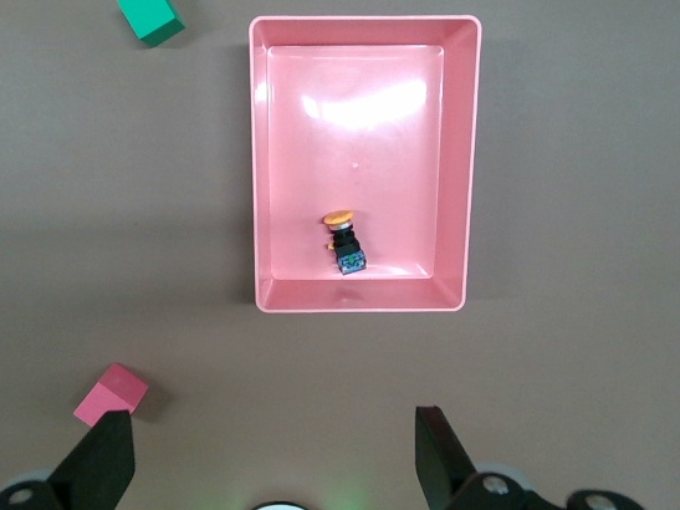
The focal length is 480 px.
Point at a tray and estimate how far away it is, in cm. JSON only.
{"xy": [259, 164], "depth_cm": 55.0}
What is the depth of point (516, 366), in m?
0.678
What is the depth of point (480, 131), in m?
0.610
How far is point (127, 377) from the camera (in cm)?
66.7
